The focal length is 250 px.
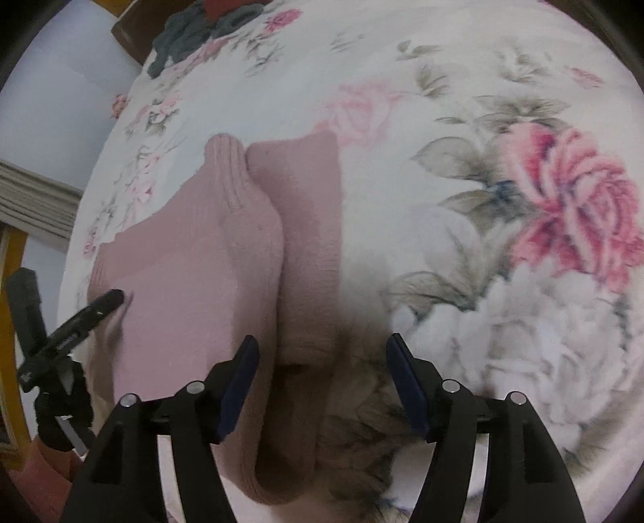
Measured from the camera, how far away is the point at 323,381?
0.415 ft

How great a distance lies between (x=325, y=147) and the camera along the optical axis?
0.158 m

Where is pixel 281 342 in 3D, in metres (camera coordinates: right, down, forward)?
(-0.023, 0.038, 0.137)

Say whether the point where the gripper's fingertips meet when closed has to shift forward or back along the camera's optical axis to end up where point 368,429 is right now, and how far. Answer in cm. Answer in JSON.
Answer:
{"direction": "back", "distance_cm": 2.2}

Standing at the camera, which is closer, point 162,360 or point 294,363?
point 294,363

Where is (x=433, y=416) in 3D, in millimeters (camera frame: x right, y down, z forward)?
(35, 45, 63)

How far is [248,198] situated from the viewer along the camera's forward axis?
16.0 cm

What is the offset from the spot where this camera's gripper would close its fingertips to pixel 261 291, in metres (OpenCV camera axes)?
(-0.036, -0.027, 0.012)

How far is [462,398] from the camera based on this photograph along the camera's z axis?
0.213 ft

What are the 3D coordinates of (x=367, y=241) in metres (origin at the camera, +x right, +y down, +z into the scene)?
(0.025, -0.019, 0.135)

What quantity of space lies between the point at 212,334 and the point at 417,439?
5.77 inches

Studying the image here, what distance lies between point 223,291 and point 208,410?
0.107 metres

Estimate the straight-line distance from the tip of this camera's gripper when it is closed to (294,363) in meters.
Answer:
0.021

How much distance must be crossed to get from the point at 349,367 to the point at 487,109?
0.189m

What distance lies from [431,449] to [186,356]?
0.596ft

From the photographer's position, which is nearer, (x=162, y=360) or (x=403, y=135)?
(x=403, y=135)

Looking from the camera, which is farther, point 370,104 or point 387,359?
point 370,104

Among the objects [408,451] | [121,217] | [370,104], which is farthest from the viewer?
[121,217]

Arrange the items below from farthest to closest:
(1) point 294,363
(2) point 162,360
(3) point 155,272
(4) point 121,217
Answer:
(4) point 121,217 → (3) point 155,272 → (2) point 162,360 → (1) point 294,363

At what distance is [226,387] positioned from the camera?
0.076 meters

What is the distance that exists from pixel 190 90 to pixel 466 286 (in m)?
0.605

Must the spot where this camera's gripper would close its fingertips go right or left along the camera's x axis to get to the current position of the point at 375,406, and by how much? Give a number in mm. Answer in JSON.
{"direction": "right", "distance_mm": 26}

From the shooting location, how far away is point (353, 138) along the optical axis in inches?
6.10

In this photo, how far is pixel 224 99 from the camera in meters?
0.288

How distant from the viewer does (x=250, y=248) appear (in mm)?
151

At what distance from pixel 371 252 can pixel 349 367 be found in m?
0.063

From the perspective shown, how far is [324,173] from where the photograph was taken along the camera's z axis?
153 mm
